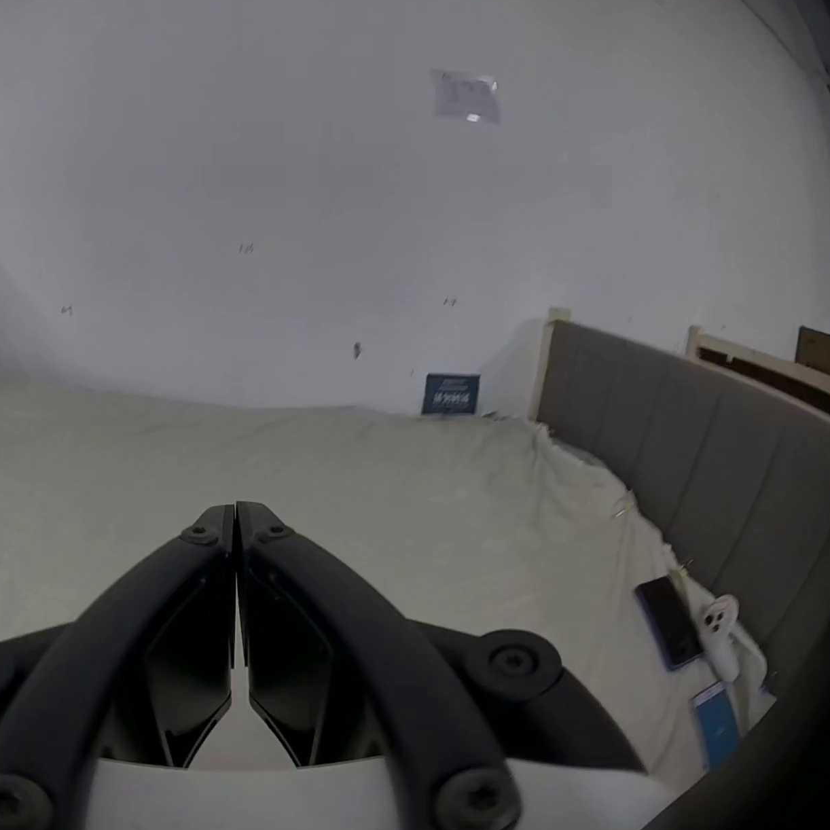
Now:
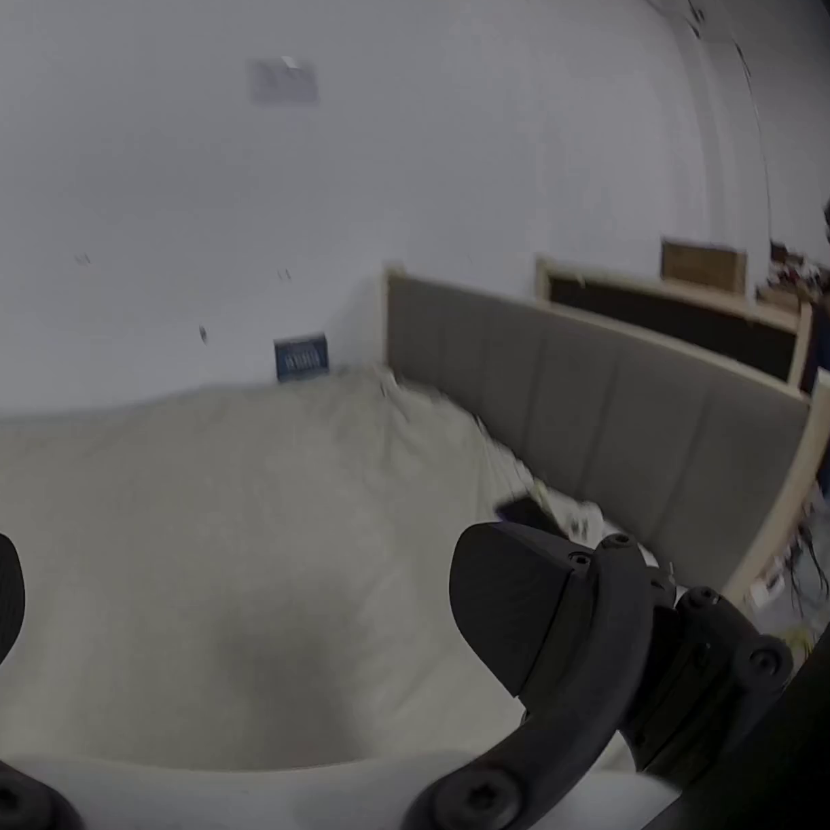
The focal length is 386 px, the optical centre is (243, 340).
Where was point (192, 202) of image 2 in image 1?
[367, 211]
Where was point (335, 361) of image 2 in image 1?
[483, 408]
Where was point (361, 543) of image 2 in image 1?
[504, 603]
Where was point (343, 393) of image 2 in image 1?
[493, 439]
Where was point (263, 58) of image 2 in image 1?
[447, 74]
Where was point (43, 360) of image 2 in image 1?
[184, 344]
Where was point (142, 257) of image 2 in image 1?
[308, 258]
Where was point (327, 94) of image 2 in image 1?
[509, 121]
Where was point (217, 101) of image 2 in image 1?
[400, 112]
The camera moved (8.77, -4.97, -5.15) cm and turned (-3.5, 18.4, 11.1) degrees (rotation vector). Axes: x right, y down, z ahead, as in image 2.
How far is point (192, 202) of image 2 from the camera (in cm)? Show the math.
Same point in image 1: (367, 211)
Lens distortion: too large to triangulate
Depth ≈ 110.2 cm
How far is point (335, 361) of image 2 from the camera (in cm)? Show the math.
Same point in image 1: (483, 408)
Lens distortion: too large to triangulate
Depth ≈ 129.5 cm
